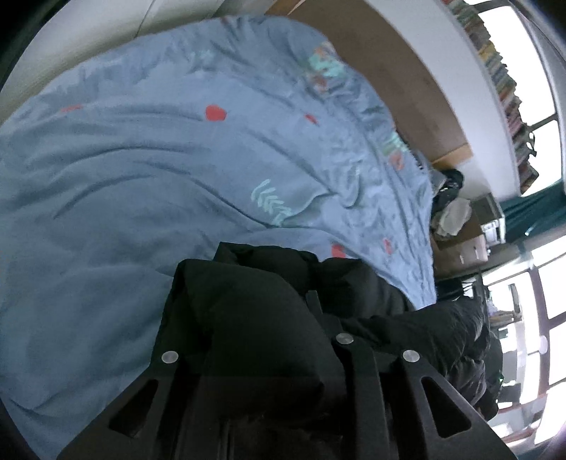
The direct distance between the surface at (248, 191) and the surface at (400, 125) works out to one hundred twenty-seven centimetres.
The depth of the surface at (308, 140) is forty-six centimetres.
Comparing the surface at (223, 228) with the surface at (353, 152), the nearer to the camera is the surface at (223, 228).
